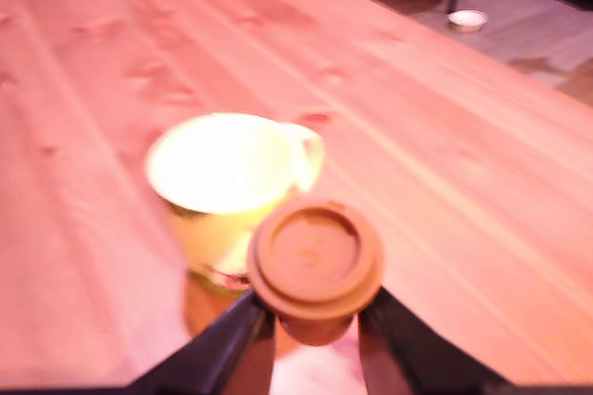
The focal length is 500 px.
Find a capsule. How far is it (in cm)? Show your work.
Pixel: (317, 264)
Endpoints: (269, 217), (362, 310)
Size in pixels = √((362 − 269)² + (310 − 217)²) = 132 px
Real size ≈ 2.7 cm
Distance = focal length × real size / size in pixels = 500 × 2.7 / 132 = 10.2 cm
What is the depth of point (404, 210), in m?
0.35
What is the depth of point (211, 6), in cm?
63.0
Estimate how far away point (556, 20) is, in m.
2.18
